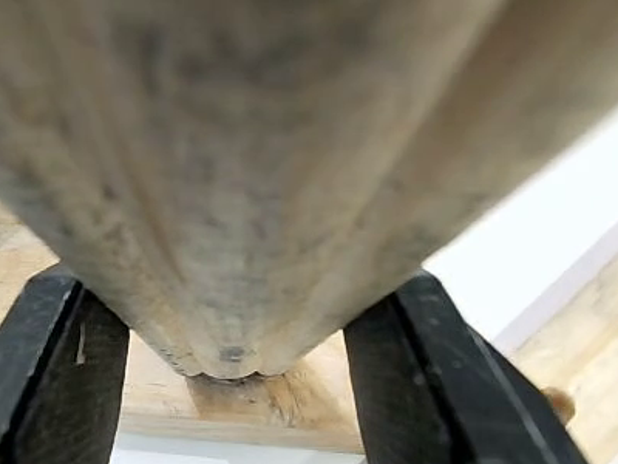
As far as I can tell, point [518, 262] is 8 in from the camera.
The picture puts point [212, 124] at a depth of 2 in.
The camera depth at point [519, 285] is 7 in.
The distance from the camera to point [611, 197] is 8 in.
